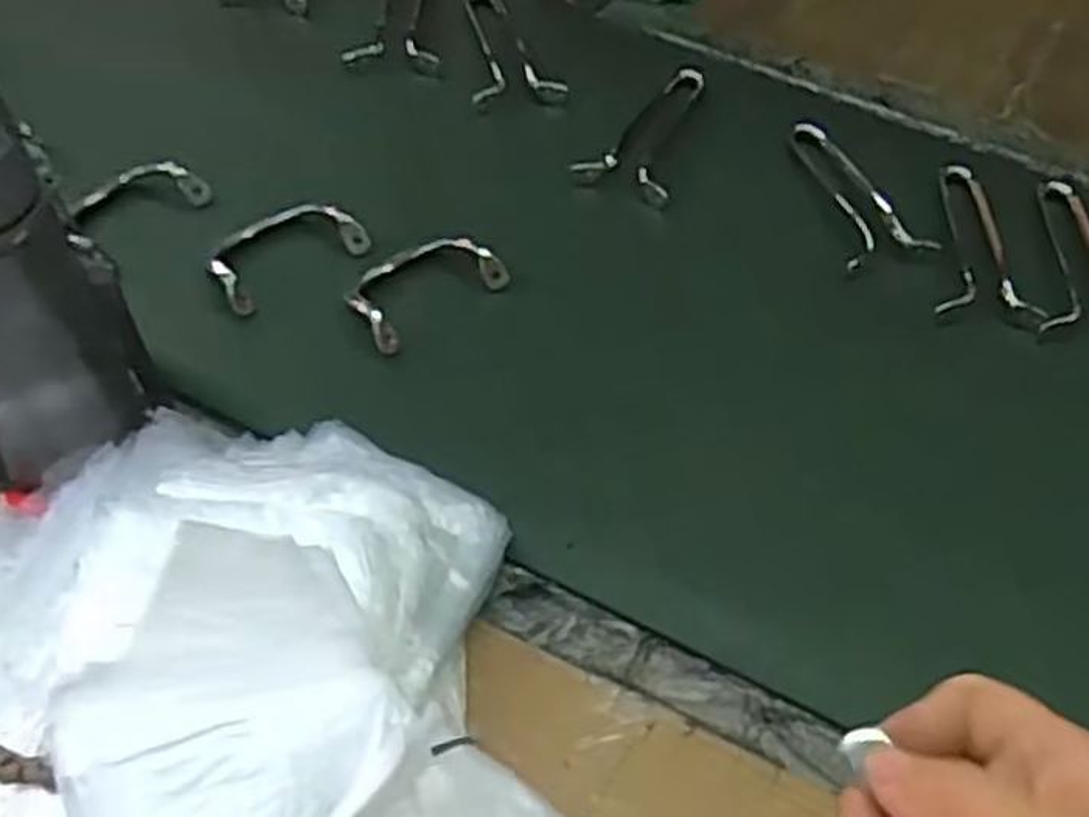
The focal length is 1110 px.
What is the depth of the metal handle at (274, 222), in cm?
70.1
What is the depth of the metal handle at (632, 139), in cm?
82.6
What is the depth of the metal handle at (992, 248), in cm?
76.5
